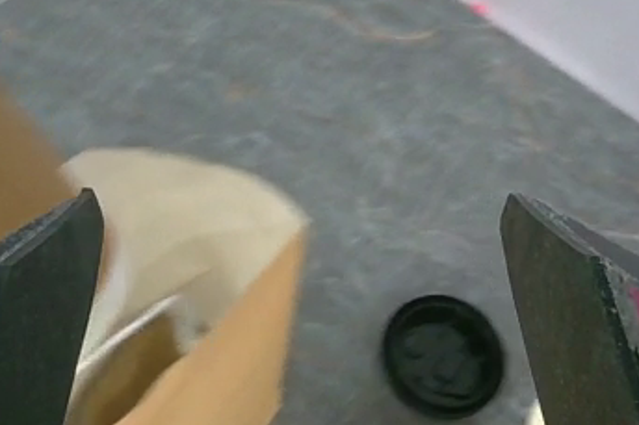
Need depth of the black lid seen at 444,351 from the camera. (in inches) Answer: About 21.6 inches.
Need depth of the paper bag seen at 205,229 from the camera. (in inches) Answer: About 12.9 inches.
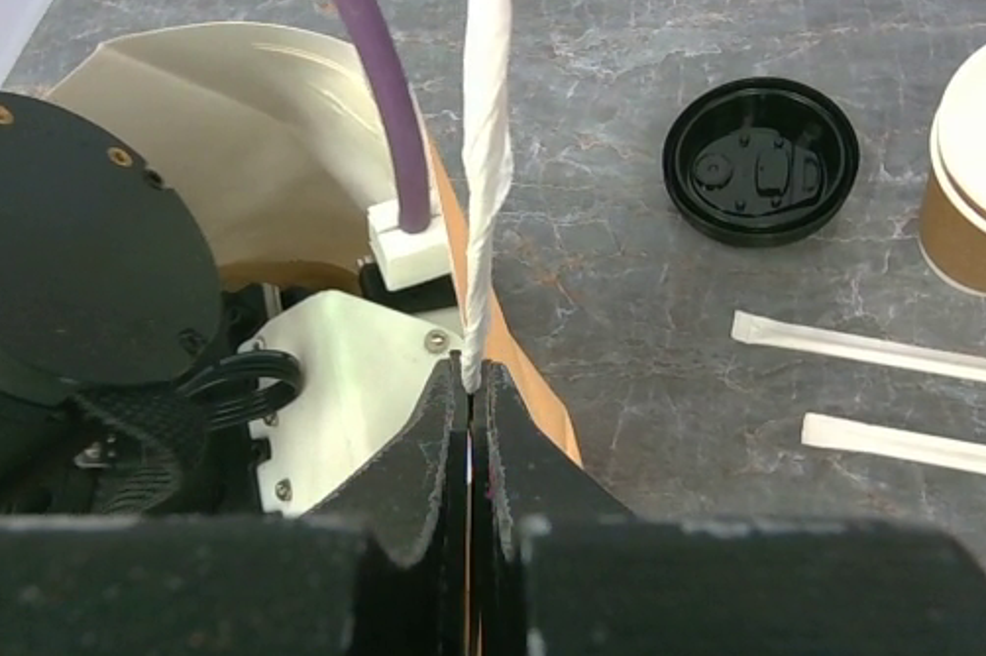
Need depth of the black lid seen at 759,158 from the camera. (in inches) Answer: About 15.4 inches.
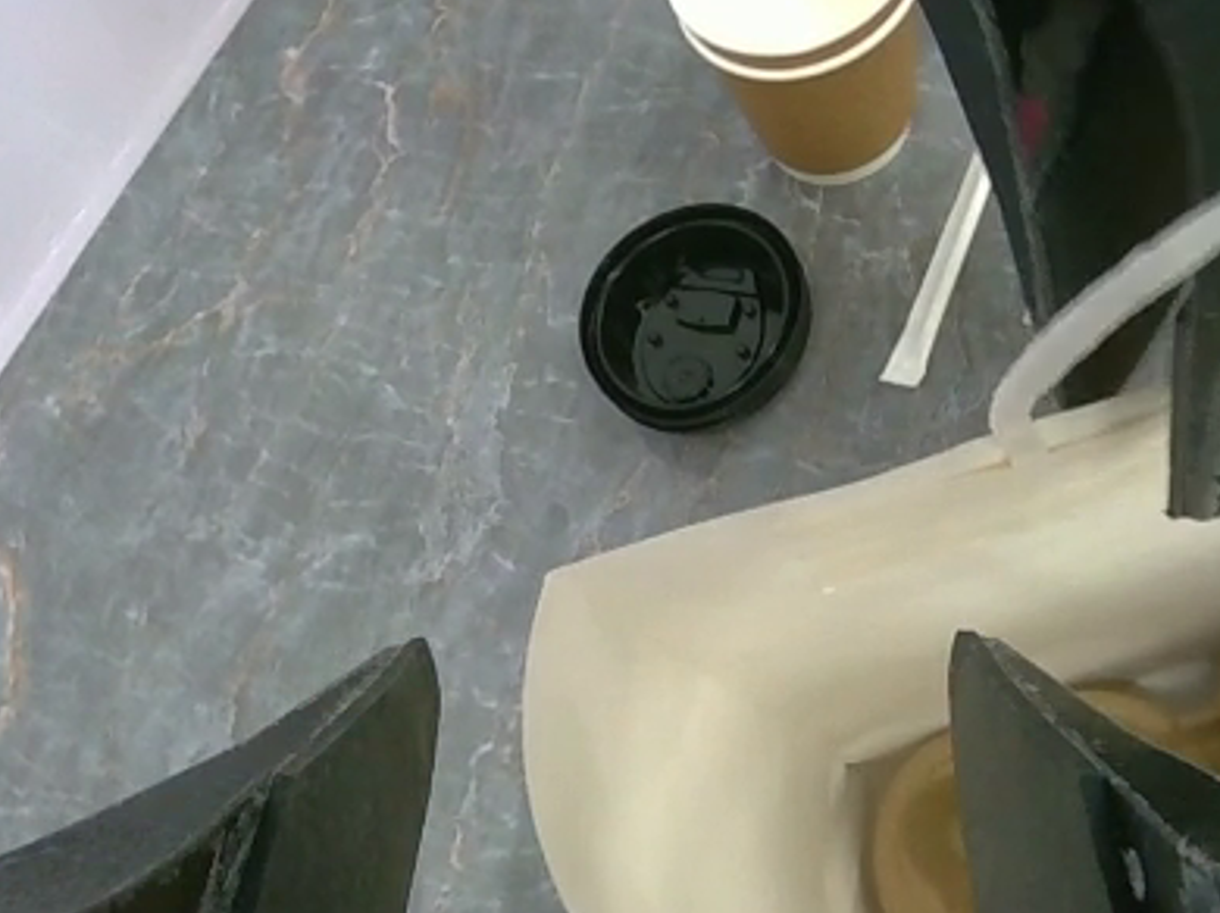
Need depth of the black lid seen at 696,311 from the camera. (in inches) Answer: About 19.0 inches.
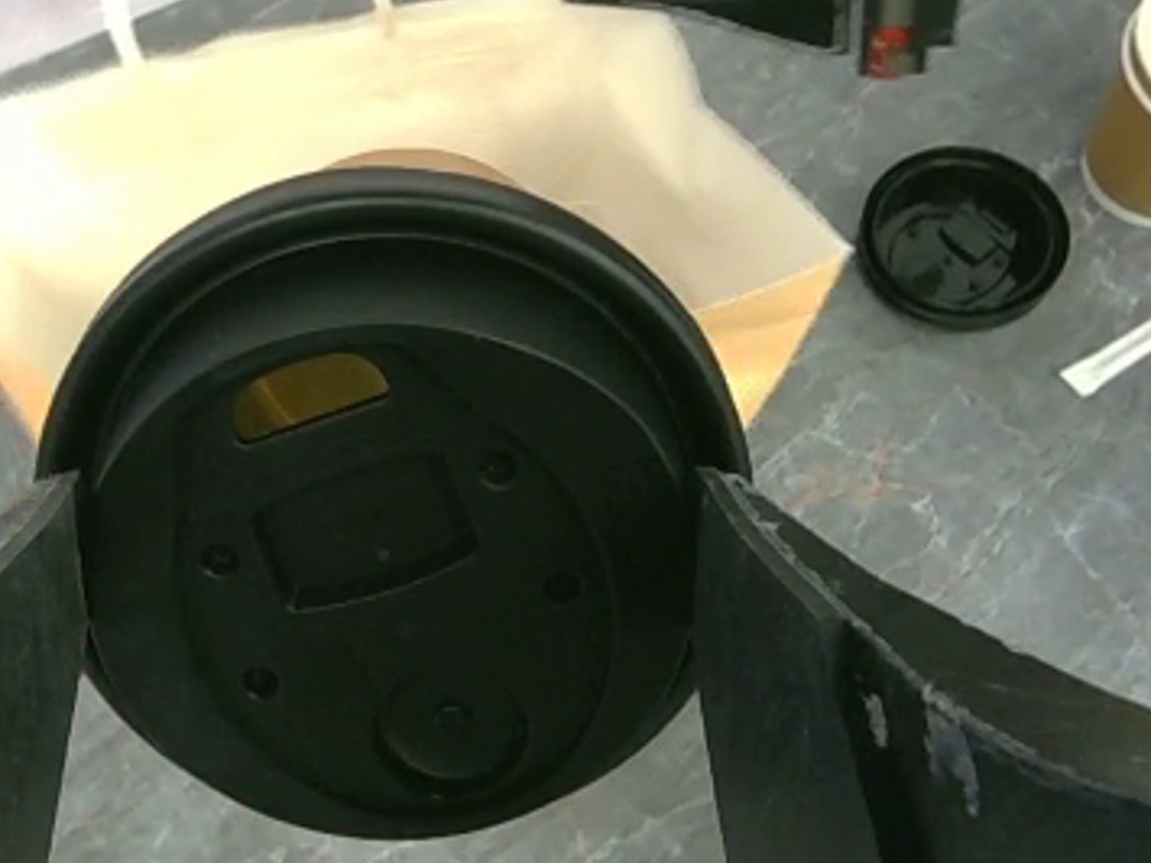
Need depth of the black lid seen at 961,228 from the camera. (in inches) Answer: About 23.4 inches.
